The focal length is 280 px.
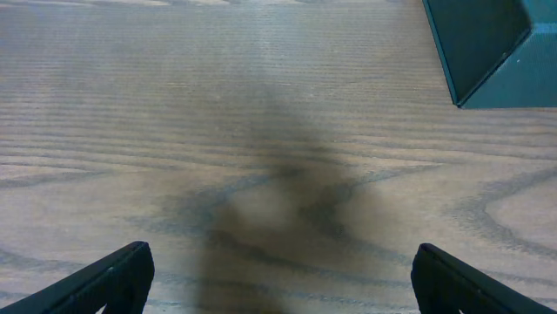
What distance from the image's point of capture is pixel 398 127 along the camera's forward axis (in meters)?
0.23

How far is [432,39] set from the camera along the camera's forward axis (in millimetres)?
265

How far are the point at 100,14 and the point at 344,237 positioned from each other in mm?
310

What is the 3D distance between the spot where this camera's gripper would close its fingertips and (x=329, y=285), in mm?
102

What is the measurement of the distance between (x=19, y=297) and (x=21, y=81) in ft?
0.59

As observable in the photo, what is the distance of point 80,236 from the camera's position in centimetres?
19.2

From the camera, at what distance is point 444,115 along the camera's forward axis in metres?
0.23

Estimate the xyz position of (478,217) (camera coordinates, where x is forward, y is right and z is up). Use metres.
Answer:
(0.197, 0.139, -0.042)

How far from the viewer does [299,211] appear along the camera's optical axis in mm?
199

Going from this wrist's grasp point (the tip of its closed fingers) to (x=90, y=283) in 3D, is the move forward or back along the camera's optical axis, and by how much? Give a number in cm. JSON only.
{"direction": "back", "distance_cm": 2.9}

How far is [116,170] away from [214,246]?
3.81 inches

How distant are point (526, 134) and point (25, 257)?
379mm

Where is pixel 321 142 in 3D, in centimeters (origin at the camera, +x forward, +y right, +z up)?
(22.1, 3.2, 1.2)

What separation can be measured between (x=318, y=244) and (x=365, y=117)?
0.11 metres

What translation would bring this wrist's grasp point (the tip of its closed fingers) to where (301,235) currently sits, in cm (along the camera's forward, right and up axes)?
(9.7, 1.5, -1.9)

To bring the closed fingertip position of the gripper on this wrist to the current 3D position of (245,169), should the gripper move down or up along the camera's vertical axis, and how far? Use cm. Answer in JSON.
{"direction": "up", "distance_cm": 2.5}

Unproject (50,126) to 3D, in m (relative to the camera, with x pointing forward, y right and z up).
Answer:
(0.228, -0.188, 0.026)

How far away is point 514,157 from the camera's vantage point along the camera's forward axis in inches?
8.48

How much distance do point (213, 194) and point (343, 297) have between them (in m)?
0.11

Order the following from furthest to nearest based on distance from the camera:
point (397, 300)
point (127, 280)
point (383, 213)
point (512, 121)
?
point (512, 121) → point (383, 213) → point (397, 300) → point (127, 280)

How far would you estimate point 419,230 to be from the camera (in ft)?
0.64

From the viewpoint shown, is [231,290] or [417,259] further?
[231,290]

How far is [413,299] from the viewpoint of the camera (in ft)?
0.58

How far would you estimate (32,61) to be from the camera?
25.5 cm

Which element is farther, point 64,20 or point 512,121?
point 64,20

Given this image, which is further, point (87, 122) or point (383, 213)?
point (87, 122)

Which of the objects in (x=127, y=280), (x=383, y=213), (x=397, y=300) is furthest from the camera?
(x=383, y=213)
